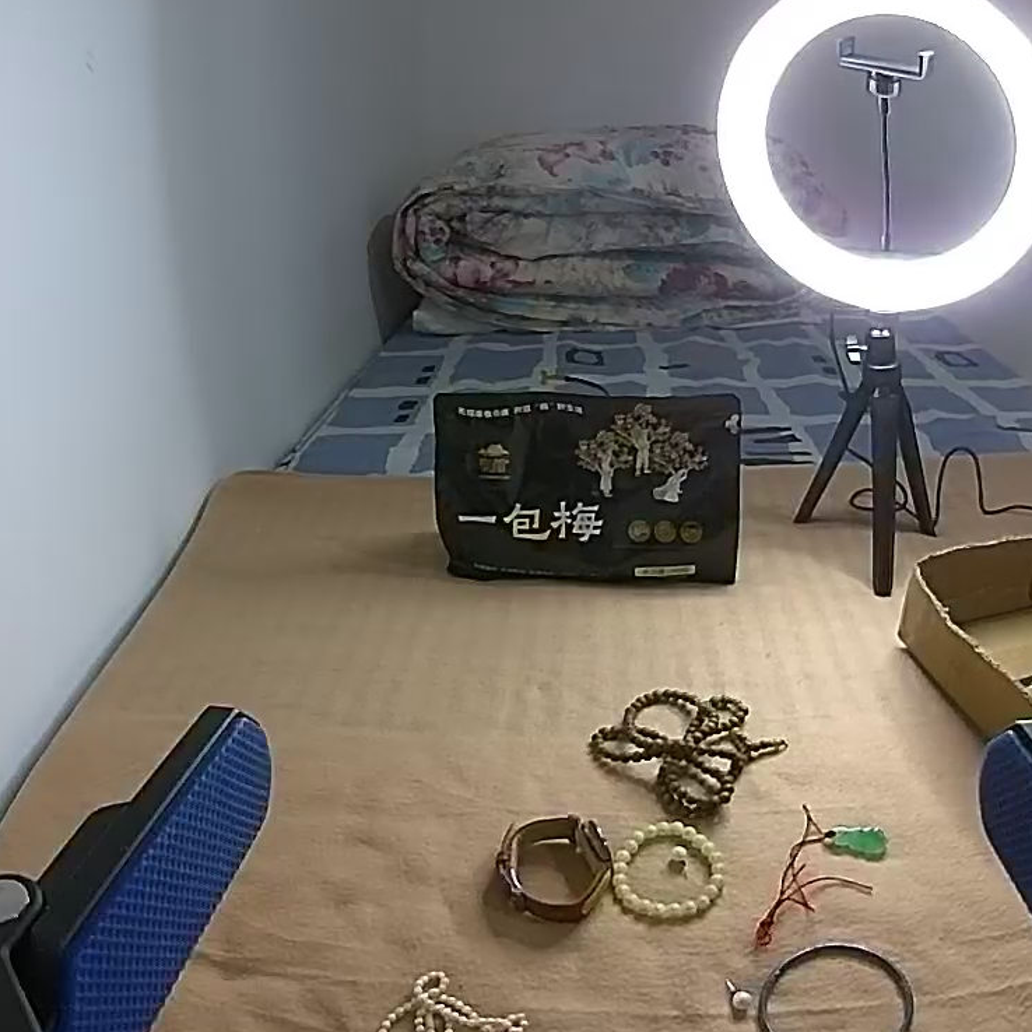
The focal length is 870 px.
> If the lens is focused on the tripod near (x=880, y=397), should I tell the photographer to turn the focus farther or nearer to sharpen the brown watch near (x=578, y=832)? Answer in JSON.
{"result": "nearer"}
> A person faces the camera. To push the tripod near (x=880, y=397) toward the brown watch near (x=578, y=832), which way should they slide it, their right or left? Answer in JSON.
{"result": "right"}
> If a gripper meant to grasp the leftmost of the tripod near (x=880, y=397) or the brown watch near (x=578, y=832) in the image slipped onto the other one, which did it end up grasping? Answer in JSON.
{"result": "the tripod"}
